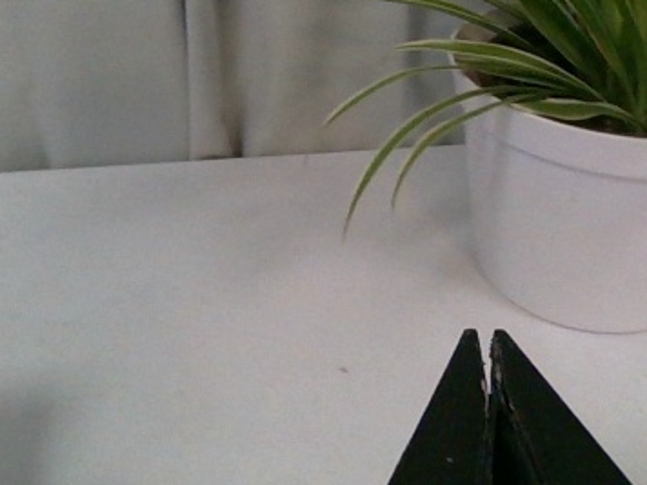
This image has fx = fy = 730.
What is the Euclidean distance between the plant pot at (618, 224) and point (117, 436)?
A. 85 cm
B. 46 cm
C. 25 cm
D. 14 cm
C
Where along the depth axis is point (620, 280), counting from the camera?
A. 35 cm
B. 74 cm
A
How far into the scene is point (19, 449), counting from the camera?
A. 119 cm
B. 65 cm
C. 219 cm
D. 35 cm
D
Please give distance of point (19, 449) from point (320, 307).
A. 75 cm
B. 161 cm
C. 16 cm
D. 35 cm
C
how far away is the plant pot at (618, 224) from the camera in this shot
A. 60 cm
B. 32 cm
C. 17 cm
B
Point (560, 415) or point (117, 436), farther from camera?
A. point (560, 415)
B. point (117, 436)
B
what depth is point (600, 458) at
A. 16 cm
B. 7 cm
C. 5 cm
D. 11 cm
B
